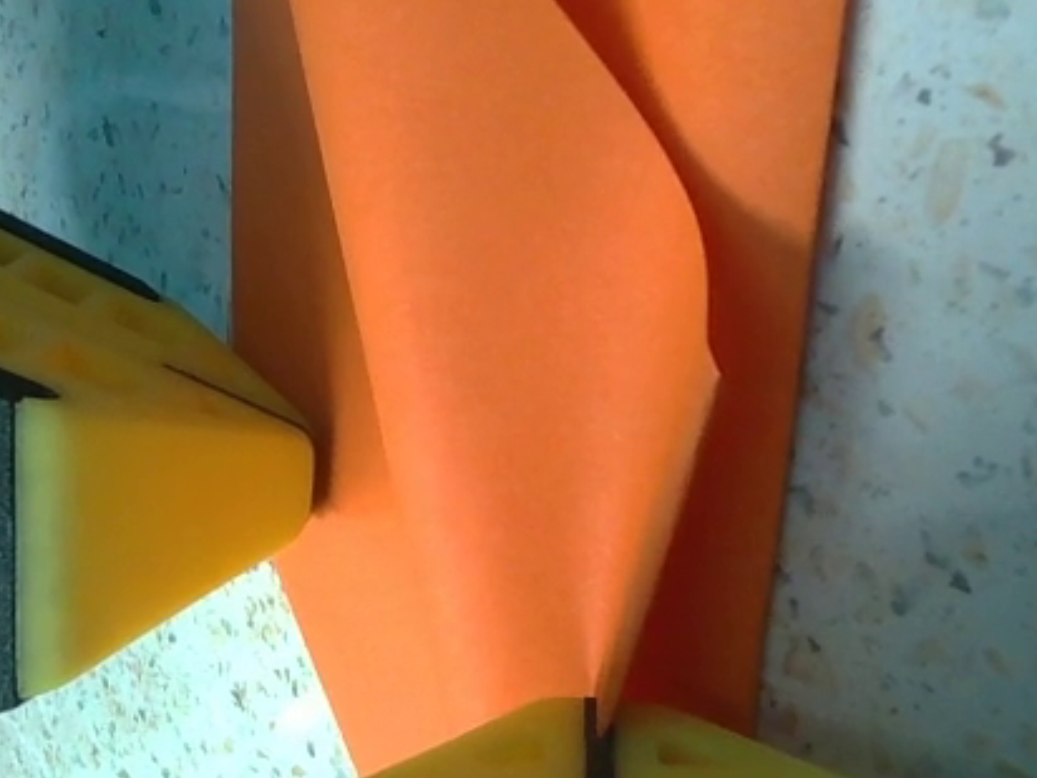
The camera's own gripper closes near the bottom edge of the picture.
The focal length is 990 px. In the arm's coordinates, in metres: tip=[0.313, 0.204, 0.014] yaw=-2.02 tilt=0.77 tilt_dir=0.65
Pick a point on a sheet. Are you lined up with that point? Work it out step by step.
Sheet: pixel (509, 200)
Spot straight below the gripper: (654, 721)
Offset right in the picture ≈ -0.011 m
Offset up in the picture ≈ 0.051 m
Picture right, in the arm's axes = (cos(yaw), sin(yaw)) = (cos(-2.02), sin(-2.02)) = (-0.434, -0.901)
Picture up, in the arm's axes = (-sin(yaw), cos(yaw)) = (0.901, -0.434)
Move = offset right * picture right + offset up * picture up = -0.011 * (-0.434, -0.901) + 0.051 * (0.901, -0.434) = (0.051, -0.012) m
Goal = tip + move = (0.313, 0.204) + (0.051, -0.012) = (0.364, 0.192) m
Length of the move = sqrt(0.051^2 + (-0.012)^2) = 0.052 m
Lined up (within 0.02 m)? 0.052 >= 0.02, so no
